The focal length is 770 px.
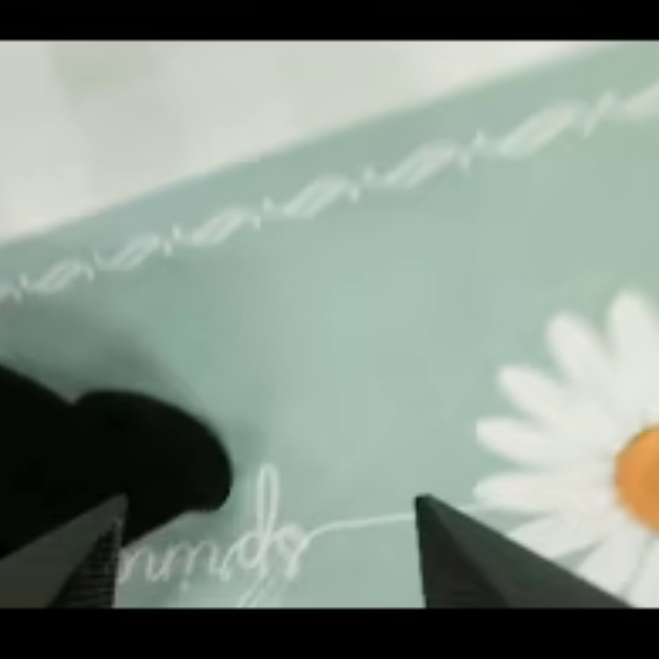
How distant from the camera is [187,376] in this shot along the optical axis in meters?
0.284

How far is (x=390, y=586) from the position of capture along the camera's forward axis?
0.279 metres

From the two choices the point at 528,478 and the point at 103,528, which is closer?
the point at 103,528

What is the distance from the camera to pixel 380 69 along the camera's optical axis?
0.243 meters

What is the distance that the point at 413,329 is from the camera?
255mm

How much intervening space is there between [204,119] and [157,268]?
5.5 cm

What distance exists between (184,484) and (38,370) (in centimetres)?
8.1

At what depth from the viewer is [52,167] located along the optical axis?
0.281 m

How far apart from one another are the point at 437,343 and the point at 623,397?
57 mm

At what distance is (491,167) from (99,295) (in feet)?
0.484

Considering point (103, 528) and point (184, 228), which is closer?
point (103, 528)

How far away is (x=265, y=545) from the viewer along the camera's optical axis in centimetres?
29.0

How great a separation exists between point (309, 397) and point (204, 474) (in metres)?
0.050

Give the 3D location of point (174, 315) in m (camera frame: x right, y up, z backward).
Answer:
(-0.057, 0.005, -0.280)

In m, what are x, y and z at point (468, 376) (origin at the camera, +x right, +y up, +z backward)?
(0.044, -0.015, -0.253)

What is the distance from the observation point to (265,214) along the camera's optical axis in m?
0.262

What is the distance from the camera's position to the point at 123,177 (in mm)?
274

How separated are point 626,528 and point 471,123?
0.134 m

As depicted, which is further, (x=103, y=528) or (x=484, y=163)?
(x=484, y=163)

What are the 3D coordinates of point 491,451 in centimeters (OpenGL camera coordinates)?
(5.2, -4.0, -25.5)

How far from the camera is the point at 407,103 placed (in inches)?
9.55
